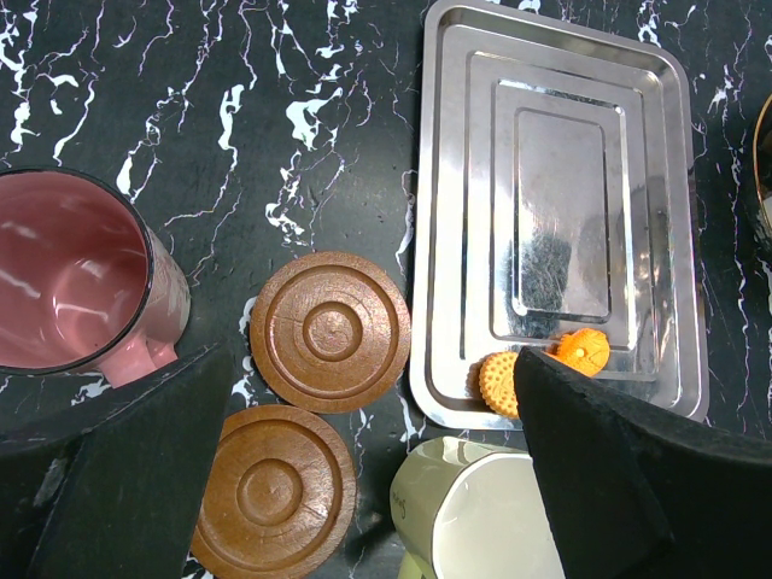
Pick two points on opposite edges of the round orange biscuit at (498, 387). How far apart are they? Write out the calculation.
Actual span ≈ 4.1 cm
Endpoints: (497, 354), (499, 413)
Span in the image = √((499 - 497)² + (413 - 354)²) = 59 px
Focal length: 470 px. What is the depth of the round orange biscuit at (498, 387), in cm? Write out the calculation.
Depth = focal length × actual span / span in the image = 470 × 4.1 / 59 = 32.7 cm
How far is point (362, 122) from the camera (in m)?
0.361
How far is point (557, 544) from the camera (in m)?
0.113
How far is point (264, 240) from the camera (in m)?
0.329
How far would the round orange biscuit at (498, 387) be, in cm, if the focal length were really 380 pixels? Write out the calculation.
Depth = focal length × actual span / span in the image = 380 × 4.1 / 59 = 26.4 cm
